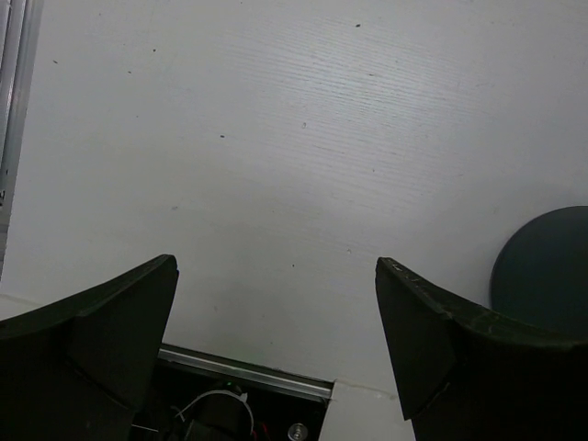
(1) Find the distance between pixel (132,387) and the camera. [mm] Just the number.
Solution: 111
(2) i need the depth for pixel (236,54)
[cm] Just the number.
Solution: 32.4
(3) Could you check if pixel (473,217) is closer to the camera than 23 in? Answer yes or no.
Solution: yes
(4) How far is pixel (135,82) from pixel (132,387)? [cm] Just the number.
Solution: 29.6
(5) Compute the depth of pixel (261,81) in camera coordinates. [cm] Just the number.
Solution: 32.6
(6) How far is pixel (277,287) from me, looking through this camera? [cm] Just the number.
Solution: 34.7
